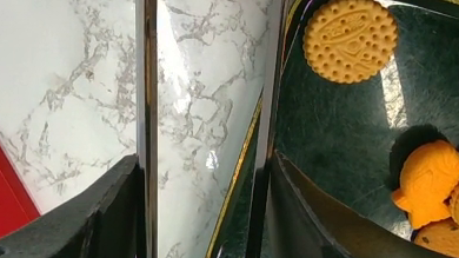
Which way should the orange cookie at (432, 171) be pushed to move it toward the middle of the photo, right or left? Answer in JSON.
Answer:
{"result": "left"}
Does the tray at (338, 130) come before or after the image centre in a left-to-right scan? Answer in JSON.
Answer:
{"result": "after"}
To move the orange cookie at (432, 171) to the centre of the picture, should it be slid left or right? Answer in JSON.
Answer:
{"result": "left"}
